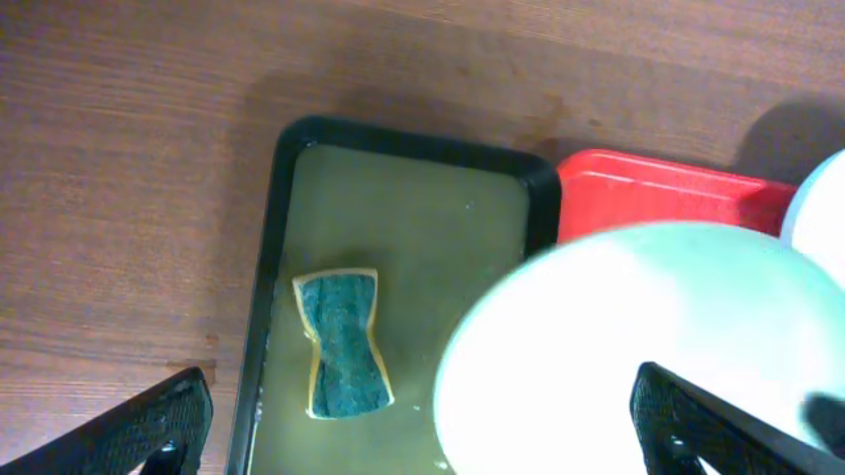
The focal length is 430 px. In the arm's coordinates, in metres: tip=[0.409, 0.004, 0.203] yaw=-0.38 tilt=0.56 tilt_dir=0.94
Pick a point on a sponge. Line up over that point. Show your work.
Sponge: at (350, 391)
Where the gripper would land: (376, 314)
Offset right in the image ≈ -0.015 m
Offset up in the image ≈ -0.050 m
Image right, in the arm's axes = (cos(yaw), sin(yaw)) = (cos(-0.38), sin(-0.38)) = (0.929, -0.371)
Image up, in the arm's axes = (-sin(yaw), cos(yaw)) = (0.371, 0.929)
Move = offset right × image right + offset up × image up = -0.015 × (0.929, -0.371) + (-0.050) × (0.371, 0.929) = (-0.032, -0.041) m
Target = tip + move = (0.409, 0.004) + (-0.032, -0.041) = (0.377, -0.037) m
Distance to move = √((-0.032)² + (-0.041)²) = 0.052 m
Lined up already (within 0.02 m)? 0.052 ≥ 0.02, so no
